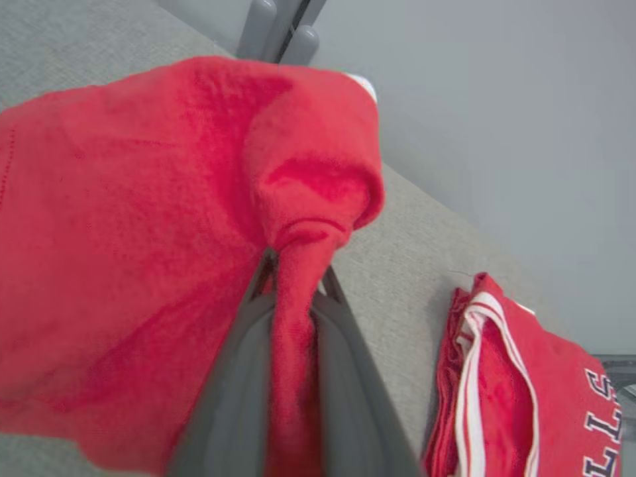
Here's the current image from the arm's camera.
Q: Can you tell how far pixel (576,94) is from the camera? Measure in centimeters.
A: 40.0 centimeters
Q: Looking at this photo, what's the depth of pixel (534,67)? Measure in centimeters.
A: 39.3 centimeters
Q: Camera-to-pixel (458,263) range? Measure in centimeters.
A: 28.0 centimeters
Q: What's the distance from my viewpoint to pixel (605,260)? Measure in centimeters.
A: 59.0 centimeters
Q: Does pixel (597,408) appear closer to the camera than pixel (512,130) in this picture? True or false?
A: true
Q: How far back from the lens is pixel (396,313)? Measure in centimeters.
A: 22.7 centimeters
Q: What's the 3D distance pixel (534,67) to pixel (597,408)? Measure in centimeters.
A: 36.7 centimeters
